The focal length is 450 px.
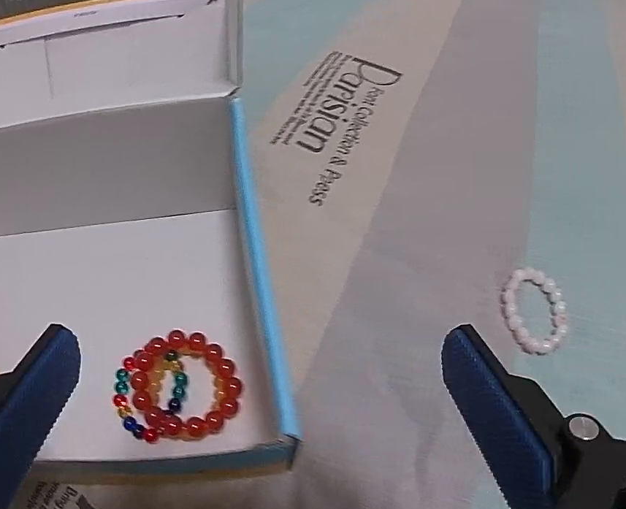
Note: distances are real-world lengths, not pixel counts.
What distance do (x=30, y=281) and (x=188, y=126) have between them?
0.635 ft

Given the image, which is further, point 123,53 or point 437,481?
point 123,53

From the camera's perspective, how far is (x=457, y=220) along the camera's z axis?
396mm

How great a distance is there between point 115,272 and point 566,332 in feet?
1.235

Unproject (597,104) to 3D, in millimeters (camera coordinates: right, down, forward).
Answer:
(417, -201, 530)

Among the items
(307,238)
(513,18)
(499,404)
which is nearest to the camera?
(499,404)

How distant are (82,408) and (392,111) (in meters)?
0.425

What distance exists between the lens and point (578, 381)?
307 mm

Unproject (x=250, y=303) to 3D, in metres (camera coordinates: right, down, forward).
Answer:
(-0.047, 0.037, 0.335)

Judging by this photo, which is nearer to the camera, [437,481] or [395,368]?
[437,481]

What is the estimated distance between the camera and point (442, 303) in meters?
0.344

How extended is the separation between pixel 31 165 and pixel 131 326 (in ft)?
0.493

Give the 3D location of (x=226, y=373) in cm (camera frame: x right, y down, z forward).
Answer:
(-5.6, 8.0, 29.1)

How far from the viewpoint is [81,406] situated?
0.278 metres

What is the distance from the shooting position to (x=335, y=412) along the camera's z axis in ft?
0.962

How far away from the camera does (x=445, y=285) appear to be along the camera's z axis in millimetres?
355

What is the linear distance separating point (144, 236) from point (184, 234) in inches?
1.37

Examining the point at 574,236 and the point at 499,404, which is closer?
the point at 499,404

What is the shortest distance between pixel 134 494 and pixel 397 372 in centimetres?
20.0

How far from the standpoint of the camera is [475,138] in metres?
0.466

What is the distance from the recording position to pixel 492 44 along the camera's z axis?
0.597 meters

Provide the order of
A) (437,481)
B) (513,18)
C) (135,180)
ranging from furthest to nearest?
(513,18) → (135,180) → (437,481)

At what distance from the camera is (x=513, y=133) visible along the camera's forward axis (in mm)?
478
